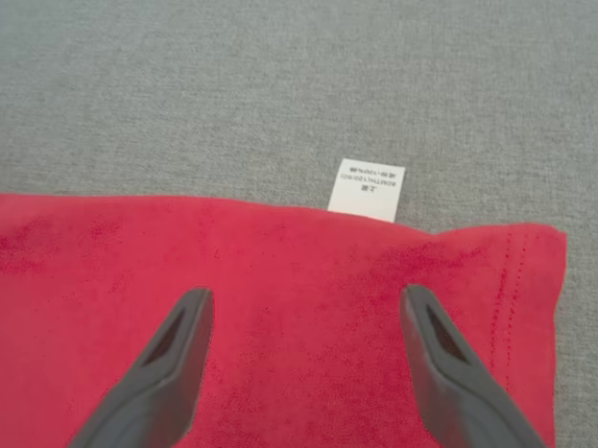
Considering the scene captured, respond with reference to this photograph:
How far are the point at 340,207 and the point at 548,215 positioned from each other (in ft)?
0.262

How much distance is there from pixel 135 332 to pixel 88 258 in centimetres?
3.7

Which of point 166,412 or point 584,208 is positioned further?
point 584,208

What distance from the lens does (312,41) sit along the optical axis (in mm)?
245

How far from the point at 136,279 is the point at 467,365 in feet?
0.433

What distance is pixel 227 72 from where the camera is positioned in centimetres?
23.8

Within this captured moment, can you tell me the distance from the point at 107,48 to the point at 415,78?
0.514ft

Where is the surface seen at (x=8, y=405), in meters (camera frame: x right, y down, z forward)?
(-0.102, 0.064, 0.162)

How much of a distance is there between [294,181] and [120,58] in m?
0.123

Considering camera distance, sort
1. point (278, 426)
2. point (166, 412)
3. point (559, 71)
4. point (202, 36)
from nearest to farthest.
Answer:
point (166, 412) → point (278, 426) → point (559, 71) → point (202, 36)

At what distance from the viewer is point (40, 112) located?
23.6cm

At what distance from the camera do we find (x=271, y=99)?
0.225m

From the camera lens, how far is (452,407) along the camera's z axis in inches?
2.87

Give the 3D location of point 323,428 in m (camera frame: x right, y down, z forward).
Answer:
(0.008, 0.064, 0.142)

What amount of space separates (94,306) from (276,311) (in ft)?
0.226

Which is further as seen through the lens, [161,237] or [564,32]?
[564,32]

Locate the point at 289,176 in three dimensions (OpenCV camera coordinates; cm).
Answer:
(-0.4, -1.9, 19.9)

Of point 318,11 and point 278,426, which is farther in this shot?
point 318,11

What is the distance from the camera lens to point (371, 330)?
155 mm

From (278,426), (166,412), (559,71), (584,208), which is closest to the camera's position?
(166,412)

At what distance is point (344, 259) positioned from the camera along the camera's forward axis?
16.5 centimetres

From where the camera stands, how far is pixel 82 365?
165 millimetres

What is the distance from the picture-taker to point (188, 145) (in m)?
0.215
